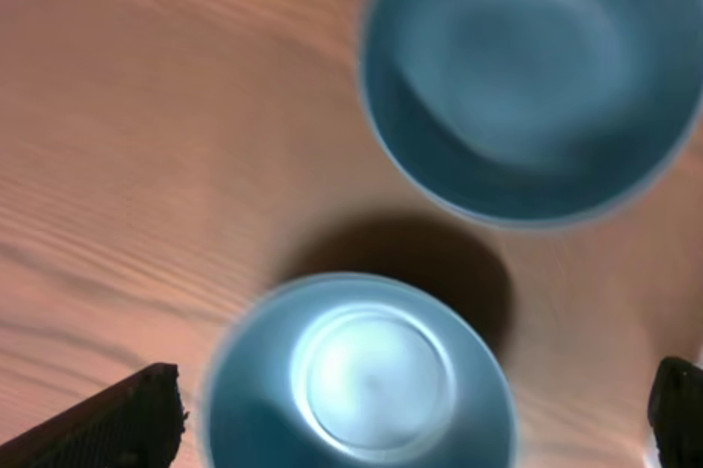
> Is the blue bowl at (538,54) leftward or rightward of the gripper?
right
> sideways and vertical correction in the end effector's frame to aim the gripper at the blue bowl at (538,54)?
right 0.081 m, then up 0.029 m
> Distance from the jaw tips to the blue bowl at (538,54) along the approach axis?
0.237 m
